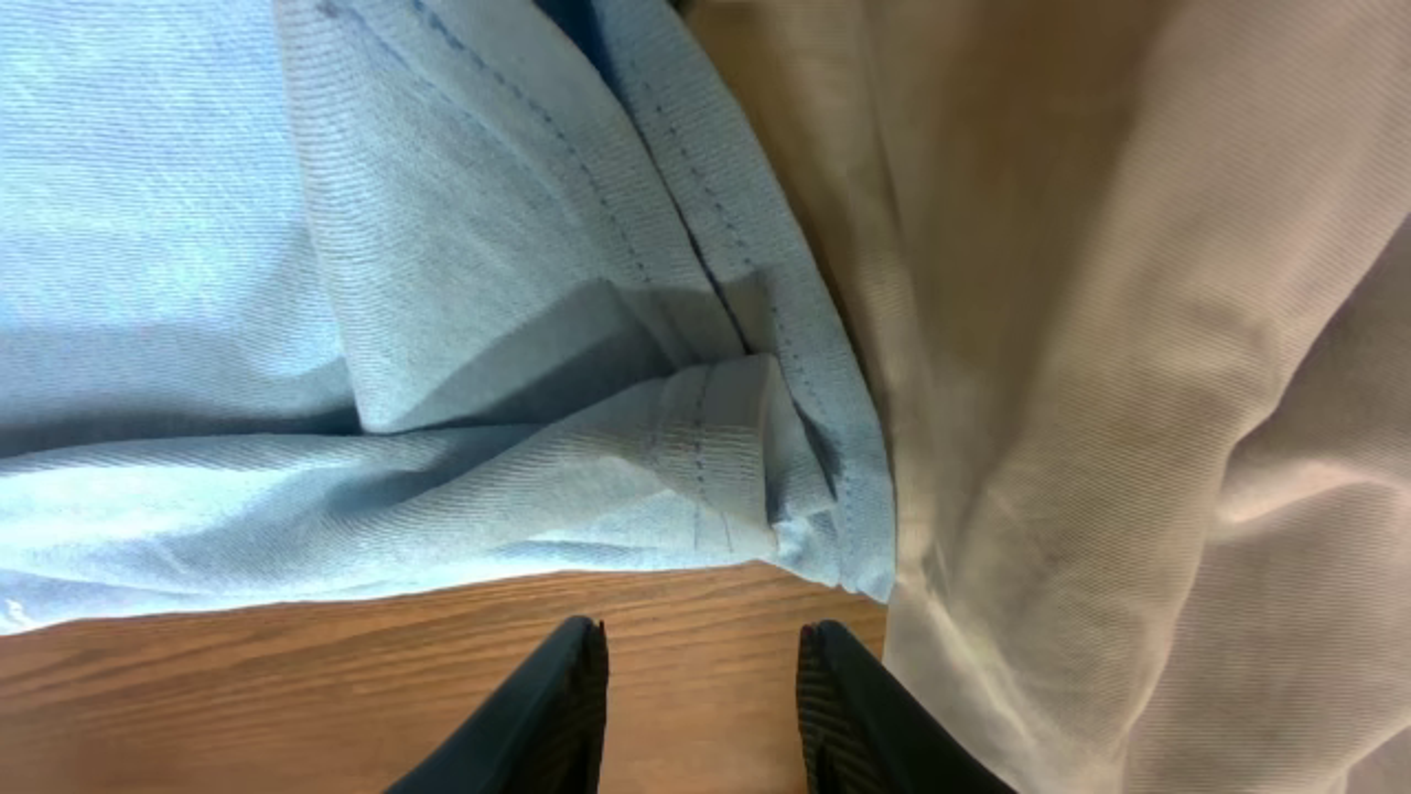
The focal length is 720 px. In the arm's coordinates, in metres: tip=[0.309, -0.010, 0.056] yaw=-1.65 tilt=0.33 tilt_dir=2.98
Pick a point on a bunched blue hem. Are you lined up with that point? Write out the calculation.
Bunched blue hem: pixel (728, 442)
Spot straight below the gripper: (703, 505)
Offset right in the picture: about 0.003 m
Offset up in the picture: about 0.013 m
Picture right, in the arm's axes = (cos(yaw), sin(yaw)) = (cos(-1.65), sin(-1.65)) = (-0.079, -0.997)
Picture up, in the arm's axes = (-sin(yaw), cos(yaw)) = (0.997, -0.079)
Move = offset right * picture right + offset up * picture up = 0.003 * (-0.079, -0.997) + 0.013 * (0.997, -0.079) = (0.013, -0.004) m
Target = tip + move = (0.309, -0.010) + (0.013, -0.004) = (0.322, -0.014) m
Distance to move = sqrt(0.013^2 + (-0.004)^2) = 0.014 m
Lined up (within 0.02 m)? 0.014 < 0.02, so yes
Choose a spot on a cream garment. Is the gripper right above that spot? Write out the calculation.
Cream garment: pixel (1103, 331)
Spot straight below the gripper: (703, 505)
Offset right in the picture: about 0.043 m
Offset up in the picture: about 0.043 m
Picture right, in the arm's axes = (cos(yaw), sin(yaw)) = (cos(-1.65), sin(-1.65)) = (-0.079, -0.997)
Picture up, in the arm's axes = (-sin(yaw), cos(yaw)) = (0.997, -0.079)
Move = offset right * picture right + offset up * picture up = 0.043 * (-0.079, -0.997) + 0.043 * (0.997, -0.079) = (0.039, -0.046) m
Target = tip + move = (0.309, -0.010) + (0.039, -0.046) = (0.348, -0.056) m
Distance to move = sqrt(0.039^2 + (-0.046)^2) = 0.060 m
Lined up (within 0.02 m)? 0.060 >= 0.02, so no
